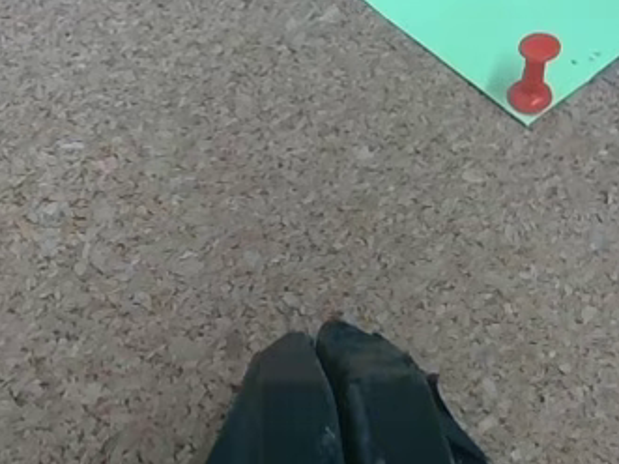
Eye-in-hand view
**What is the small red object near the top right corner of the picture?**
A pushpin

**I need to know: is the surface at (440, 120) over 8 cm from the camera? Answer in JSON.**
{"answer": true}

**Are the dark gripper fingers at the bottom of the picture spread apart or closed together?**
The gripper fingers are closed together.

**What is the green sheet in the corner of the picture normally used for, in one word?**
Writing

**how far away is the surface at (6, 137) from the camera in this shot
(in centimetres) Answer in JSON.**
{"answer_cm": 12.2}

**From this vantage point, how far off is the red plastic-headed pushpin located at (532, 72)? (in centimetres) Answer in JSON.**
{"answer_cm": 13.9}

